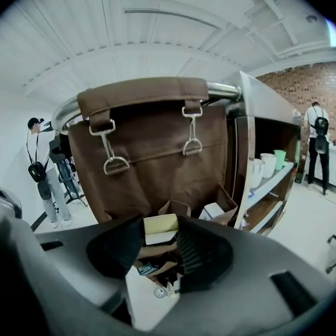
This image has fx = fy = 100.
Question: Tell me whether the surface at x=117, y=106 is closer to the camera than the surface at x=162, y=122.
Answer: Yes

Question: Which is farther away in this picture, the surface at x=153, y=100 or the surface at x=130, y=172?
Answer: The surface at x=130, y=172

Question: Could you tell me how far apart the surface at x=78, y=223 and the surface at x=128, y=133 really are?
Answer: 238.2 cm

Question: i need the depth for the surface at x=78, y=223
Answer: 134.0 cm

Question: Could you tell me how far apart the surface at x=130, y=172 and the surface at x=106, y=94 really are?
Answer: 9.6 cm

Question: Depth to the surface at x=106, y=94, please.
Answer: 7.5 cm

Question: In this picture, how far from the camera is the surface at x=128, y=133?
Answer: 10.9 cm

Question: From the surface at x=117, y=106, how far is the surface at x=153, y=100?
Answer: 3.6 cm

